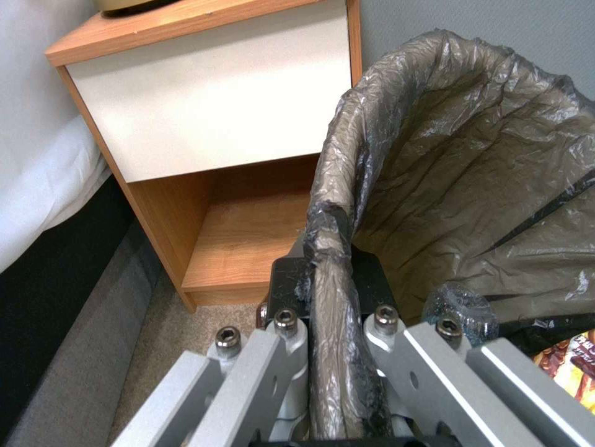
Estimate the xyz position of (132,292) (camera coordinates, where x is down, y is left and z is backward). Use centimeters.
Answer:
(10.7, 34.7, -63.5)

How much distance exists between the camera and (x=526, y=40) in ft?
1.646

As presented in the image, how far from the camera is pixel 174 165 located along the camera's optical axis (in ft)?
1.528

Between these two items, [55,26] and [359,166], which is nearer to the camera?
[359,166]

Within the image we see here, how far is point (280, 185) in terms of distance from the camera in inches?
28.97

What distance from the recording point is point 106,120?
1.426ft

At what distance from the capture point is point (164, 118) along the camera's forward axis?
426 millimetres

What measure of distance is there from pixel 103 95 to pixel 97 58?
0.038 metres

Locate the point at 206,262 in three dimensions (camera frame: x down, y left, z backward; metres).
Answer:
(0.062, 0.194, -0.650)

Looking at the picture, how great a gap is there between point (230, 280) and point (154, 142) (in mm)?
250

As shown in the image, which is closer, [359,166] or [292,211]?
[359,166]

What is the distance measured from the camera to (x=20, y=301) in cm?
38.0

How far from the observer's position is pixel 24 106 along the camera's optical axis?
39.3 centimetres

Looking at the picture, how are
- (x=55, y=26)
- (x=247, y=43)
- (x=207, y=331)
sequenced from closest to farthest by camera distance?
(x=247, y=43)
(x=55, y=26)
(x=207, y=331)

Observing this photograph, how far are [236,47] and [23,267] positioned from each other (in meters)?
0.343

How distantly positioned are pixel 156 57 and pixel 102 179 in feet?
0.696

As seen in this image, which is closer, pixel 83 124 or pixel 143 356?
pixel 83 124

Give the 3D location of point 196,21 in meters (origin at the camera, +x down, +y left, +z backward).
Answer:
(-0.175, 0.117, -0.348)

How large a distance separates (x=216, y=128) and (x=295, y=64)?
13.2cm

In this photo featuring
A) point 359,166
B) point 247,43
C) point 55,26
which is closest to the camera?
point 359,166

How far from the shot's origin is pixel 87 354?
50.7cm

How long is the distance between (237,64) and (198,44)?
4.9cm

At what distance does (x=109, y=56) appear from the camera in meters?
0.387
